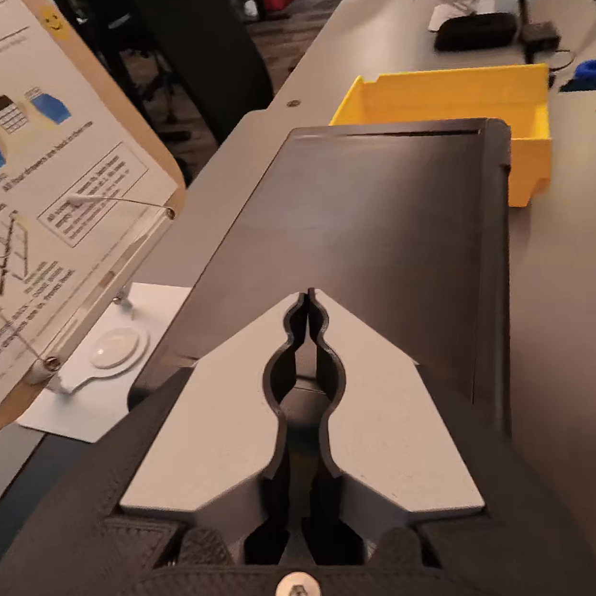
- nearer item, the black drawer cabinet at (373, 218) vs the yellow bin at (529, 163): the black drawer cabinet
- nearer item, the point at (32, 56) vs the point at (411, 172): the point at (411, 172)
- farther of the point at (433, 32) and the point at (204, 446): the point at (433, 32)
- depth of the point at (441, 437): 7.3 centimetres
